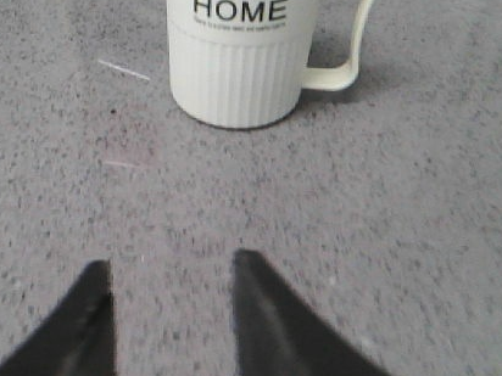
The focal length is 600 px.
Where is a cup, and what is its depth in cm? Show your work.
Position in the image: (224, 15)
Edge pixels: (168, 17), (370, 7)
Apparent size = √((370 - 168)² + (17 - 7)²) = 202 px
Actual size ≈ 10.2 cm
Distance = focal length · actual size / apparent size = 600 · 10.2 / 202 = 30.3 cm
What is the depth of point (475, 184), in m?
0.296
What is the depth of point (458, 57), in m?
0.381
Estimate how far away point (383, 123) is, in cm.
33.2
